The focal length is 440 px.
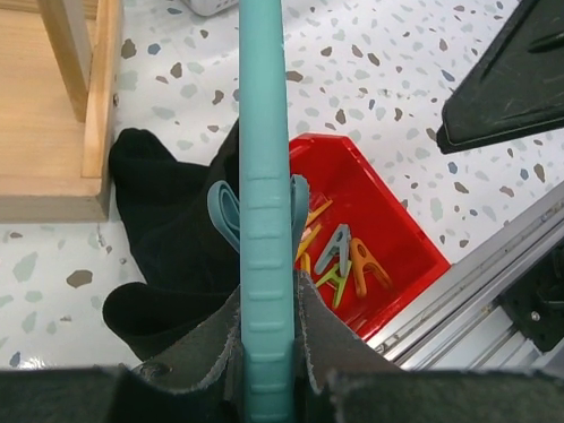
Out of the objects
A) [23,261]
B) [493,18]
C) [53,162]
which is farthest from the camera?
[493,18]

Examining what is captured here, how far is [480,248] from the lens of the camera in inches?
18.18

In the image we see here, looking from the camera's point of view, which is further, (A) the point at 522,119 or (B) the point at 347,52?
(B) the point at 347,52

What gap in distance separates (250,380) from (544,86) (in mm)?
123

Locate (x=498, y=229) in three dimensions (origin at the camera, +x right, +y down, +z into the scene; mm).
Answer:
(240, 19, 474)

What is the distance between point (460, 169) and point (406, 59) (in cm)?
16.0

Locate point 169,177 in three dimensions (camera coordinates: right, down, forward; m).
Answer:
(-0.094, -0.029, 0.375)

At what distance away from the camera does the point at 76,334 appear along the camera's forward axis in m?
0.345

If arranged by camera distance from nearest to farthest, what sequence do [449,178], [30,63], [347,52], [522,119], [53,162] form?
[522,119] → [53,162] → [30,63] → [449,178] → [347,52]

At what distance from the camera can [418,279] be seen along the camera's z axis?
0.338 meters

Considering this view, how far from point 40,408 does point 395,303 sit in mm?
313

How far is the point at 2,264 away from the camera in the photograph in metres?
0.353

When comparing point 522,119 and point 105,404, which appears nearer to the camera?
point 105,404

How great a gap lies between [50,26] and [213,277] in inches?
8.39

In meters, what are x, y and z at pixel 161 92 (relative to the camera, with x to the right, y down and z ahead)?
(-0.120, -0.120, 0.446)

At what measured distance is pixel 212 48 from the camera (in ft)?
1.585

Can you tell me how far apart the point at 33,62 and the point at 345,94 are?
1.038 feet

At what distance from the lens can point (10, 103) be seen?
40.1 centimetres

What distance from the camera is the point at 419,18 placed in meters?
0.585

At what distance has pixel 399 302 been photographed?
0.327 meters

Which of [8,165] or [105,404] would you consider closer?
[105,404]

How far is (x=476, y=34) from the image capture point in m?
0.599

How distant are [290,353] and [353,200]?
1.065 feet
